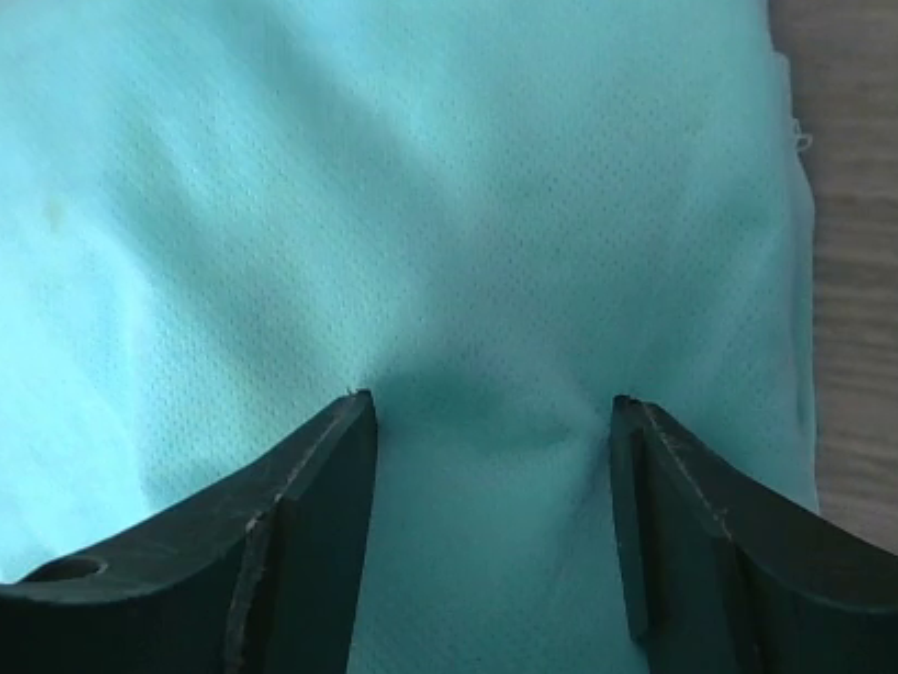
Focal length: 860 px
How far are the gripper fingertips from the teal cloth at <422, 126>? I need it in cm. 5.3
